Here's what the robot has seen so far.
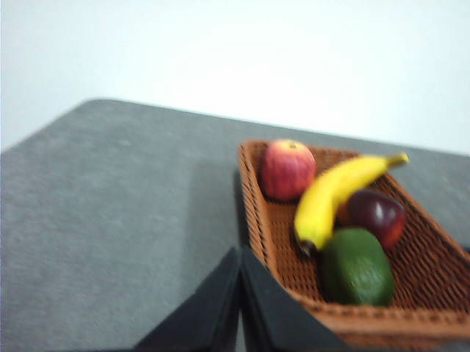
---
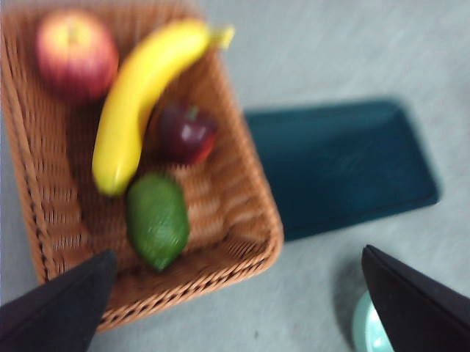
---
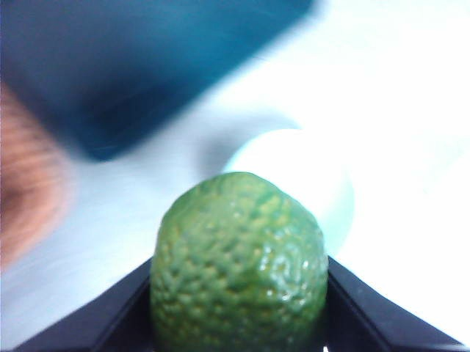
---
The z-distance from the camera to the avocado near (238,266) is seven centimetres.
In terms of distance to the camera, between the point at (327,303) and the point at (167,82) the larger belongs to the point at (167,82).
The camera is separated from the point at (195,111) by thirty centimetres.
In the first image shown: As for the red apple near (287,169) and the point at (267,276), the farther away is the red apple near (287,169).
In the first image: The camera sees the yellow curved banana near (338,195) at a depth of thirty-nine centimetres.
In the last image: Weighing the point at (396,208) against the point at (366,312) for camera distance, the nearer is the point at (366,312).
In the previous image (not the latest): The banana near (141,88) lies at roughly thirty-two centimetres from the camera.
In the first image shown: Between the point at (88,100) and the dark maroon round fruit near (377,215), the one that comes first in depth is the dark maroon round fruit near (377,215).
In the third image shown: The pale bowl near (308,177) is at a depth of thirty-three centimetres.
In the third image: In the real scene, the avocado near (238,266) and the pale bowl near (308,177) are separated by twenty-six centimetres, point to point.
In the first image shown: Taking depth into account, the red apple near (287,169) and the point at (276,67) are thirty-six centimetres apart.
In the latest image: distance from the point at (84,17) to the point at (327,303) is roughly twenty-nine centimetres
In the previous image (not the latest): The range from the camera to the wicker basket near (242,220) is thirty-three centimetres.
